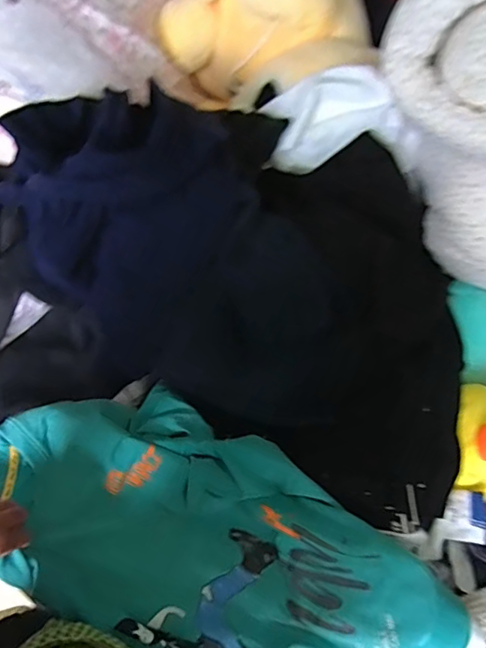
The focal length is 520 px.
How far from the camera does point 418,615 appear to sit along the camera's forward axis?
595 mm

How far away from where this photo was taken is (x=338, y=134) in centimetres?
71.4

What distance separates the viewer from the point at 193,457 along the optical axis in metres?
0.635

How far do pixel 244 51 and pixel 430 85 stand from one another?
0.320 meters

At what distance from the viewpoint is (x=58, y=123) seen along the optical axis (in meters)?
0.533

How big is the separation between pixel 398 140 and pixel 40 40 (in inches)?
19.76

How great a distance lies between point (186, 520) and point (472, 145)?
57.2cm

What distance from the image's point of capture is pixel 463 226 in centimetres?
68.2

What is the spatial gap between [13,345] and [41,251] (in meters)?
0.262

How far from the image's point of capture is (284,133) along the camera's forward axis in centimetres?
71.5

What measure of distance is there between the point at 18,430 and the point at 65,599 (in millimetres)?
230

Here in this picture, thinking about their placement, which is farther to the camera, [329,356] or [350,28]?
[350,28]

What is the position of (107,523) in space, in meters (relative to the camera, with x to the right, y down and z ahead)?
(-0.181, 0.267, 0.663)

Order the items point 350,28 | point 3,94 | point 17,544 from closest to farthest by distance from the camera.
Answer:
point 17,544, point 3,94, point 350,28

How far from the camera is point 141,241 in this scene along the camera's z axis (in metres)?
0.567

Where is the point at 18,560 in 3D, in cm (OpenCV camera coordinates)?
(-24.4, 25.7, 52.7)

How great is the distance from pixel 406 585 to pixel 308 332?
12.56 inches

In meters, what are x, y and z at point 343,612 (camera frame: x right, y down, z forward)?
(0.118, 0.342, 0.598)

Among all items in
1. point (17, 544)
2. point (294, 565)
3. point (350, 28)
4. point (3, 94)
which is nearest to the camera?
point (17, 544)

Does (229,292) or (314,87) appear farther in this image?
(314,87)

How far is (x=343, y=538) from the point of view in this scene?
0.602 meters

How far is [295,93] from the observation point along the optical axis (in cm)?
71.7

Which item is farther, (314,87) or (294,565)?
(314,87)
